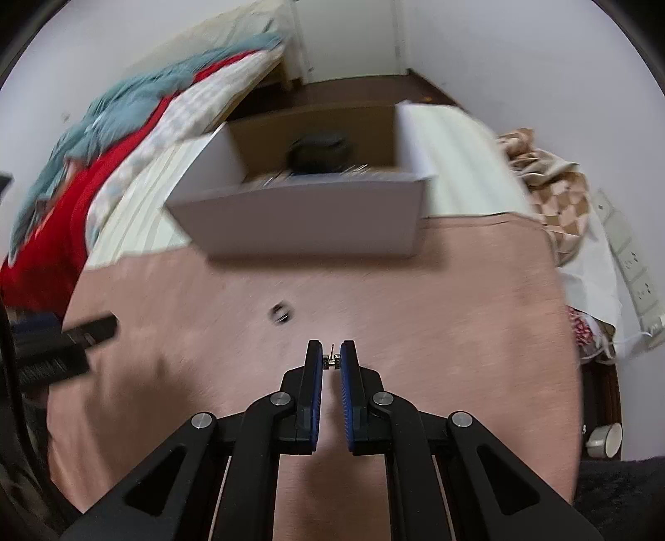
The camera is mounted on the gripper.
Q: Please tell me the depth of pixel [334, 247] as seen from the camera.
A: About 18.2 centimeters
Q: open white box visible? Reply YES or NO.
A: YES
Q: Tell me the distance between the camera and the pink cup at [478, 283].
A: Not visible
Q: How much distance separates the camera from the round black case?
A: About 19.1 centimeters
Q: does the pink cloth at [457, 312] sit further than 20 centimeters away from the lens
Reply YES or NO.
A: NO
